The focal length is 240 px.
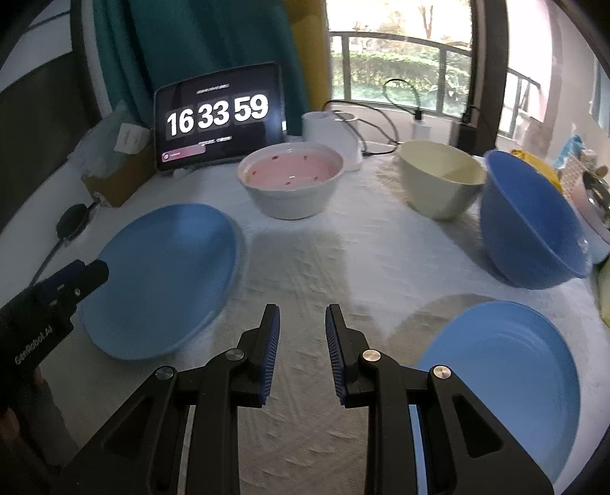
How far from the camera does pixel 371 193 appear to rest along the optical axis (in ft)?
0.96

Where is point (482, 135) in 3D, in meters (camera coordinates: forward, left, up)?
(0.361, -0.400, 0.251)

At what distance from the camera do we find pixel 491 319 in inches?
5.27

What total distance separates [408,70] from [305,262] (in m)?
1.90

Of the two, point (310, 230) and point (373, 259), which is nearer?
point (373, 259)

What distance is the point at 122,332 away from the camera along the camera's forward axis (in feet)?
0.54

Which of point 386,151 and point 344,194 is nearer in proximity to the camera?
point 344,194

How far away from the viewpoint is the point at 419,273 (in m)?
0.20

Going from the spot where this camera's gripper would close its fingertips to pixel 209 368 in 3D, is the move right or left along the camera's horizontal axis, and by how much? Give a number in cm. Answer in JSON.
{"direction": "left", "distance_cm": 3.2}

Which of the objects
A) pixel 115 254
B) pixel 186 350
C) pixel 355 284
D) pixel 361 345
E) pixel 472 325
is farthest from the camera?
pixel 115 254

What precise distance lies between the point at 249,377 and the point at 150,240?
0.25 meters

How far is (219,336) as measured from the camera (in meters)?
0.17

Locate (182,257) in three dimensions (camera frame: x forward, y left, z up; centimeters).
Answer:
(22.9, 12.9, -1.0)

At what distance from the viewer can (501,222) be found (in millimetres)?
140

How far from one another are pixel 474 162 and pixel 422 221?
0.12m

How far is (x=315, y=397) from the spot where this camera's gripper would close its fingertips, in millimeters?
66

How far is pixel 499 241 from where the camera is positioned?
151mm

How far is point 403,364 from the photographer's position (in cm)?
14.6

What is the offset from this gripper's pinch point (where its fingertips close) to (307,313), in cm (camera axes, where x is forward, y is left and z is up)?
(5.5, -0.3, -1.6)

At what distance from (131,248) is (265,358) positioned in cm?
25.6

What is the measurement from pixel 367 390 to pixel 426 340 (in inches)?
4.78

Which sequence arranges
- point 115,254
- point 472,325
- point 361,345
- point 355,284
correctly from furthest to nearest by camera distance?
point 115,254
point 355,284
point 472,325
point 361,345

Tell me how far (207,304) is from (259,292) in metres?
0.05

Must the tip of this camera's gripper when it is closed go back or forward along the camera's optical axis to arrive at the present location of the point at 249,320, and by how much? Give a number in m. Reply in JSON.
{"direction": "forward", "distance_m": 0.053}

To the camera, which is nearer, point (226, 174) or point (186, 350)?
point (186, 350)

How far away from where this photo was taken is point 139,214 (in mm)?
301

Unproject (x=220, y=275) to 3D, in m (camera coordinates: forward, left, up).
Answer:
(0.207, 0.075, -0.025)
